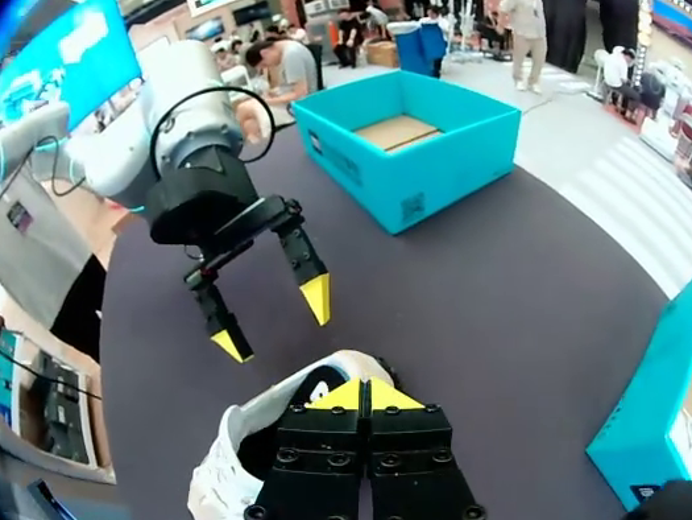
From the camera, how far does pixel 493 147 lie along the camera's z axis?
38.9 centimetres

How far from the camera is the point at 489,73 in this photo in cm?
309.9

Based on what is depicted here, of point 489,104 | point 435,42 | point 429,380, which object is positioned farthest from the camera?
point 435,42

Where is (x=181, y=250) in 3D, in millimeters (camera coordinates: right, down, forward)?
(-356, -26, 525)

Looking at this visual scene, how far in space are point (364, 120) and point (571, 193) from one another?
166.5 centimetres

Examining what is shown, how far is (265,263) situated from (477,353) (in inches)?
13.43

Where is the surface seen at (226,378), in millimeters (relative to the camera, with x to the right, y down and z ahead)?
(-167, 157, 330)

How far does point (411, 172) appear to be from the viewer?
0.345m

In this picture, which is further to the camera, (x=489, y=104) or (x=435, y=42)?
(x=435, y=42)

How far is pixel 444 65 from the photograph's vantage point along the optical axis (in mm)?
3448

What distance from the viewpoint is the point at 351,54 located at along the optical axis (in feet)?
11.936

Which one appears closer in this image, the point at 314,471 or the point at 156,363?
the point at 314,471

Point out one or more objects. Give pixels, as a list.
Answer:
- shoe [244, 446]

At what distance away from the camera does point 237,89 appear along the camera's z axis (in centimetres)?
22.2

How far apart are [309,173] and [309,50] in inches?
58.43

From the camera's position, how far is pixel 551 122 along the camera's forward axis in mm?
2029

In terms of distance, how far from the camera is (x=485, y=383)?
26.1 cm

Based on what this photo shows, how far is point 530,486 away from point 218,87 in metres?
0.516
